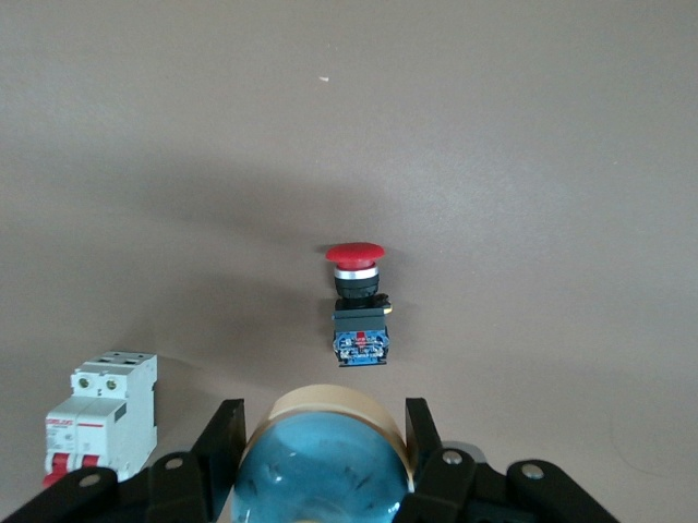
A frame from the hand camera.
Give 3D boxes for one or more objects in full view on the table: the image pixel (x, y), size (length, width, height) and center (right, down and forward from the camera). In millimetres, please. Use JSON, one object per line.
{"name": "red emergency stop button", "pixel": [357, 256], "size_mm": [35, 16, 33], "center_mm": [5, -3, 277]}

